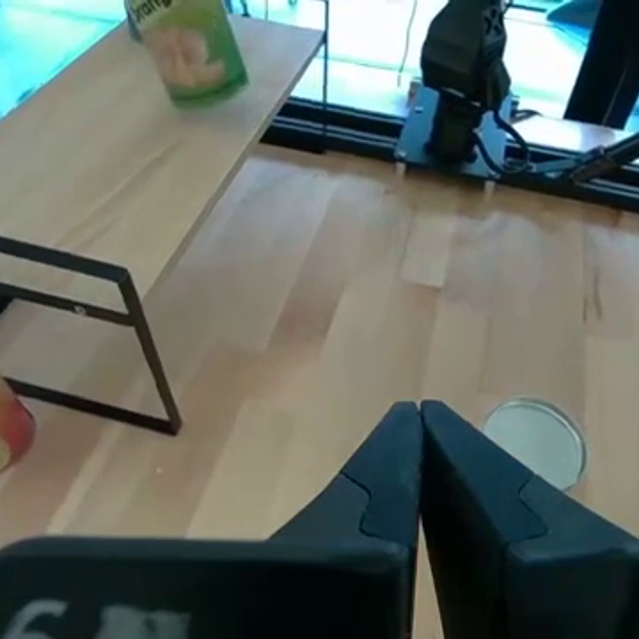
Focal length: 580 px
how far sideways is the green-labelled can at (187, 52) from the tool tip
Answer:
To line the gripper up with the green-labelled can at (187, 52), it needs to move 14.0 centimetres left.
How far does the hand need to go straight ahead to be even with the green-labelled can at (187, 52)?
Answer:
Ignoring sideways offset, the green-labelled can at (187, 52) is ahead of the fingertips along the gripper's pointing direction by 37.3 centimetres.
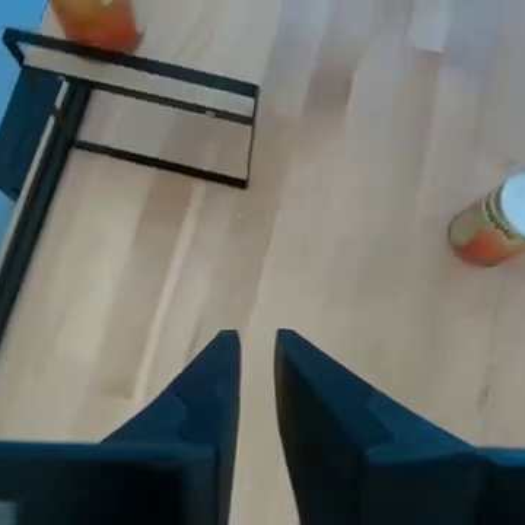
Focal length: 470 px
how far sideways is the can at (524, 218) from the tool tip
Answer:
To line the gripper up with the can at (524, 218), it needs to move 25.5 centimetres right.
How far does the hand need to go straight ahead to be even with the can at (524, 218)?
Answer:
Ignoring sideways offset, the can at (524, 218) is ahead of the fingertips along the gripper's pointing direction by 29.2 centimetres.
